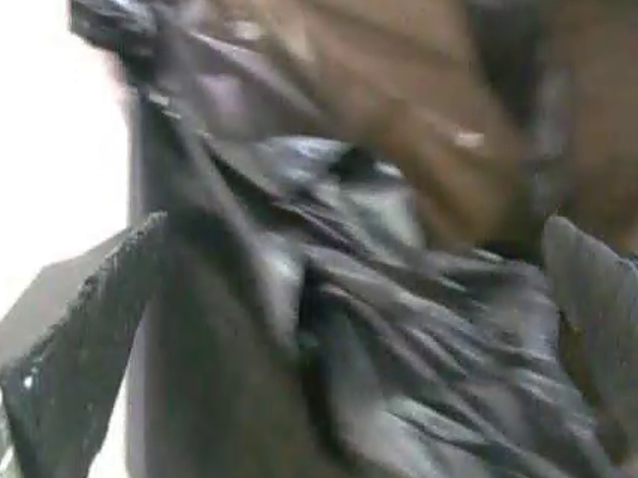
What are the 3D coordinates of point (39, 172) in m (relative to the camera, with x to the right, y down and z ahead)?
(-0.138, -0.025, 0.236)

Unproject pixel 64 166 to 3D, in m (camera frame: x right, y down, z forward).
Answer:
(-0.131, -0.028, 0.247)

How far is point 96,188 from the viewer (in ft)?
0.845

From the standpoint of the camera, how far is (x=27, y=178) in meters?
0.232

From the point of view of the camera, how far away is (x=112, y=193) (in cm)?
26.3

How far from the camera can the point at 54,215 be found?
0.241 meters

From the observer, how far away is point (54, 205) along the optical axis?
24.1 centimetres

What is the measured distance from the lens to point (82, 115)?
257 millimetres

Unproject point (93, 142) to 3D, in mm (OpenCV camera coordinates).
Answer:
(-122, -39, 259)

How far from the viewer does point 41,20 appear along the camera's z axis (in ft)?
0.799

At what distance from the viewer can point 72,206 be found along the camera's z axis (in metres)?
0.248

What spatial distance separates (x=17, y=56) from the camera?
0.233 m
